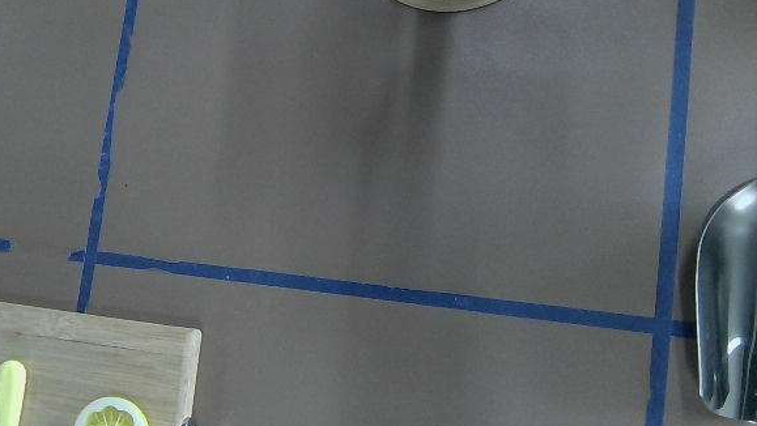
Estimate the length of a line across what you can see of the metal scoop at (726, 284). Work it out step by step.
Physical size ≈ 12.9 cm
Edge pixels: (726, 197), (726, 416)
Size in pixels = 416 - 197 = 219 px
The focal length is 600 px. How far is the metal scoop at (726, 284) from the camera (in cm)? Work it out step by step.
Depth = focal length · physical size / size in pixels = 600 · 12.9 / 219 = 35.3 cm
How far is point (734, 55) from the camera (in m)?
0.384
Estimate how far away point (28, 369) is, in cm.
44.2
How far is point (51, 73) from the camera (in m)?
0.488
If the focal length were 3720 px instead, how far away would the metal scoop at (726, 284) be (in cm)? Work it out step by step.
Depth = focal length · physical size / size in pixels = 3720 · 12.9 / 219 = 219.1 cm
